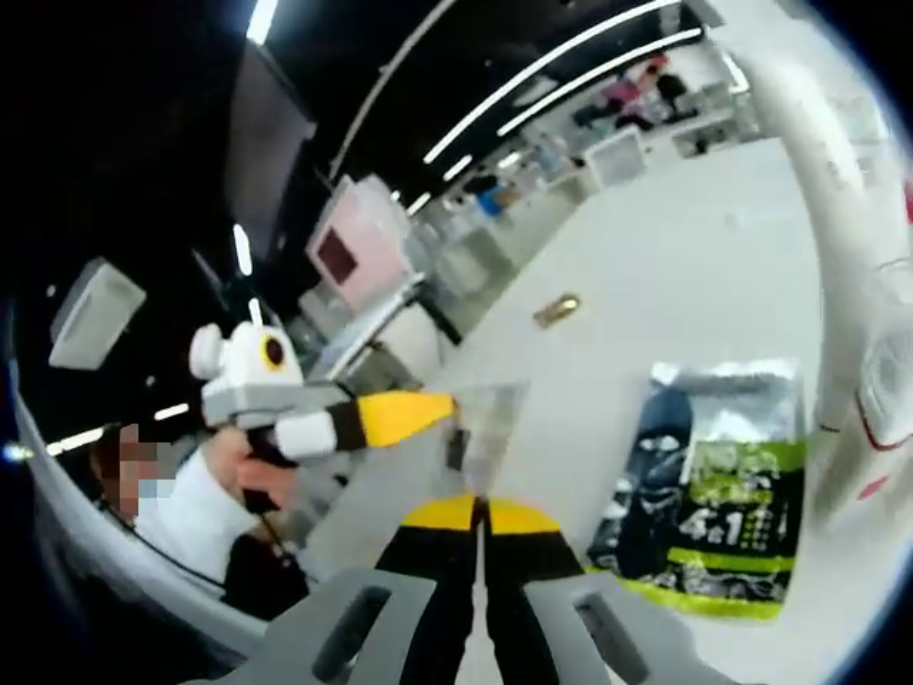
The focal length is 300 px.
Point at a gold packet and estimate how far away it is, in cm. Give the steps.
Position in the image: (557, 308)
Edge pixels: (536, 324), (578, 297)
Size in the image = √((578 − 536)² + (324 − 297)²) = 50 px
True size ≈ 6.8 cm
Distance = focal length × true size / size in the image = 300 × 6.8 / 50 = 40.8 cm
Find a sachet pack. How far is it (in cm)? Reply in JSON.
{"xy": [706, 500], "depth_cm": 11.0}
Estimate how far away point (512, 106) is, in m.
3.133
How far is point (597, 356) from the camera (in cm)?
27.2
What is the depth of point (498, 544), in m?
0.071
